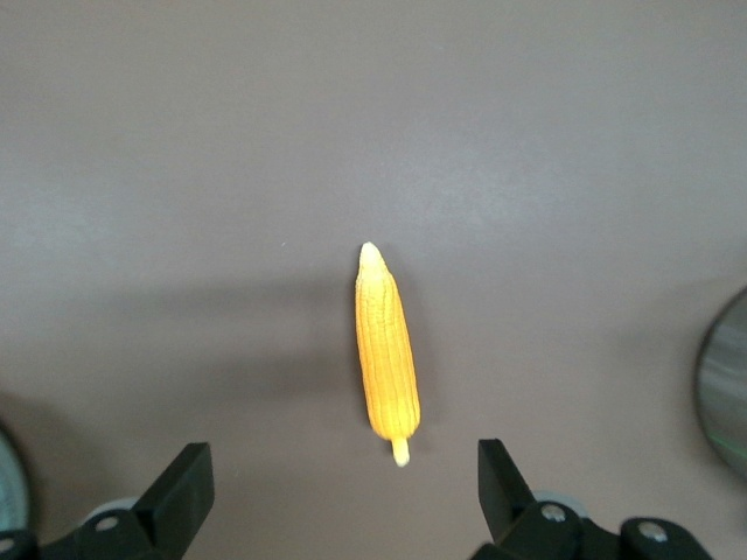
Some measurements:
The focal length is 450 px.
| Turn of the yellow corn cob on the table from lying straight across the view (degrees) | 82 |
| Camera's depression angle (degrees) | 84 |
